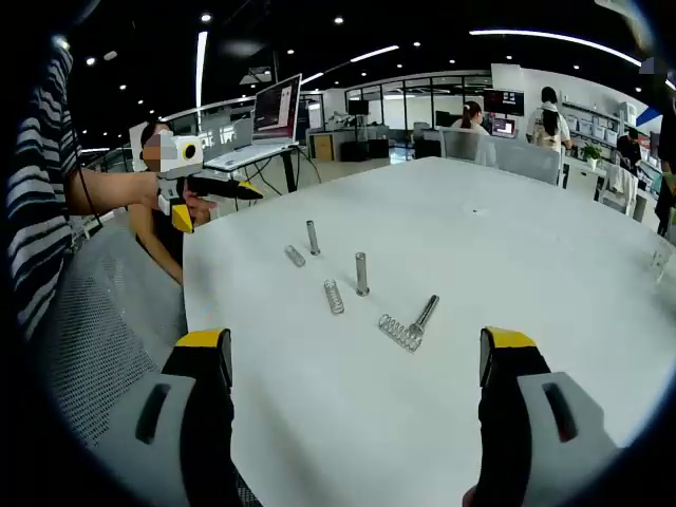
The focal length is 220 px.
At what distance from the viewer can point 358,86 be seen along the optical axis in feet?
15.924

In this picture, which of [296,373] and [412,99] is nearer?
[296,373]

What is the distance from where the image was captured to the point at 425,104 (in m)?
4.559

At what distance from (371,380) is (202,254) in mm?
432

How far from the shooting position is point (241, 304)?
11.14 inches

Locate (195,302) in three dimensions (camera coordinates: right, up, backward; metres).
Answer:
(-0.238, -0.094, -0.285)

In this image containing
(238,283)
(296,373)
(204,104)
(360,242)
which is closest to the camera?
(296,373)

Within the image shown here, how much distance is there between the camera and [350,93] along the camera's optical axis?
497.3 cm

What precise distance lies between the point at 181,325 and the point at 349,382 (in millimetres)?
265

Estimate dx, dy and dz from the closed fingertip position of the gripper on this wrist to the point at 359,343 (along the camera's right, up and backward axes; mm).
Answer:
(9, -46, -96)

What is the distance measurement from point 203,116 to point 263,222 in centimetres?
565.4

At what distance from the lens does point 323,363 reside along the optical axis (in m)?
0.201

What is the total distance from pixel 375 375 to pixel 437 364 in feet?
0.205

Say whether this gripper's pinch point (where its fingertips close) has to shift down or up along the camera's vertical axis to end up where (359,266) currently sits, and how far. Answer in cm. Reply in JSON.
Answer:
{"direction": "up", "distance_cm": 3.3}

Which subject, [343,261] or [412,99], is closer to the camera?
[343,261]

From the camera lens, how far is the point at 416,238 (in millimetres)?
425

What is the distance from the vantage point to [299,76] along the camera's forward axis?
1.961 feet

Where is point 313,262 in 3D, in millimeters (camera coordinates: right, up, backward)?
(-58, -33, -372)

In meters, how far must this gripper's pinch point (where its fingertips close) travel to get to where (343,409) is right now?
0.088

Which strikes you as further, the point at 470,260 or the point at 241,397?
the point at 470,260

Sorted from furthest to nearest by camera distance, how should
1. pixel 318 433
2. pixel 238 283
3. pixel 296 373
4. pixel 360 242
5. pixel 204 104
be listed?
pixel 204 104 → pixel 360 242 → pixel 238 283 → pixel 296 373 → pixel 318 433

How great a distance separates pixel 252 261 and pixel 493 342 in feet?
1.281

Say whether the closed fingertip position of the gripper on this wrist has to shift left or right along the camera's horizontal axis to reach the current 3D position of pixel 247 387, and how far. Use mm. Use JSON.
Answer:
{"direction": "left", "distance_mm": 103}

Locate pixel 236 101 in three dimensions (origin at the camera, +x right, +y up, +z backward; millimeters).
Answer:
(-2755, 3479, -4244)

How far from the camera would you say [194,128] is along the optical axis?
405.8 centimetres

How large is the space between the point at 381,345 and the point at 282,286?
0.565 feet

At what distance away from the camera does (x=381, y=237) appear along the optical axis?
0.438 m
